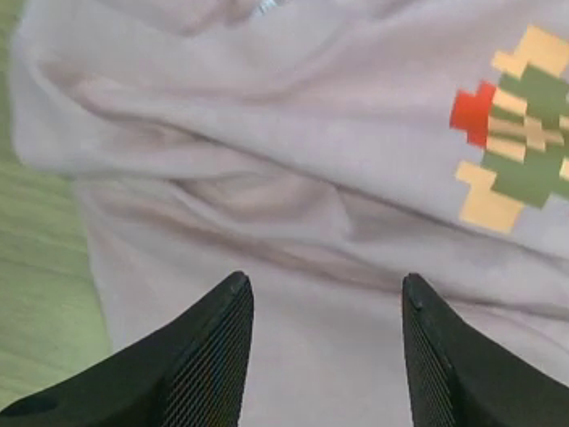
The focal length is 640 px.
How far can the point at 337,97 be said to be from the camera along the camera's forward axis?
240 millimetres

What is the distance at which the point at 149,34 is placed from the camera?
0.24m

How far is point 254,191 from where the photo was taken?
245 mm

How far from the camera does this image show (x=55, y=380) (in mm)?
249

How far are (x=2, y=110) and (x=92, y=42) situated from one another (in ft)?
0.14

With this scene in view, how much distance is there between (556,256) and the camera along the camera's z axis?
0.24 meters

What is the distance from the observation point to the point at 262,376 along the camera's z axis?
0.25 metres

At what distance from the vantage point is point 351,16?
23.3 cm

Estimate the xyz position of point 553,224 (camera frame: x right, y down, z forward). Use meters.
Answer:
(0.104, 0.004, 0.236)

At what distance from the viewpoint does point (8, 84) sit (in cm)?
24.3

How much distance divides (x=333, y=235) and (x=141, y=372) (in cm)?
16.0

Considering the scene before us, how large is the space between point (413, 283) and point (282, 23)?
0.446 feet

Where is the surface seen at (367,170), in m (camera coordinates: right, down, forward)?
(0.032, -0.016, 0.239)

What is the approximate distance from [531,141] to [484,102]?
0.077 ft

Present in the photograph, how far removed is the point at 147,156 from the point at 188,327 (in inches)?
5.73

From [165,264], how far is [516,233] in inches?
5.33

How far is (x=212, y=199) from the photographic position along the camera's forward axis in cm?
24.6

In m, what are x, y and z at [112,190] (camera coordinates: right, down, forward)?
(-0.064, -0.009, 0.246)
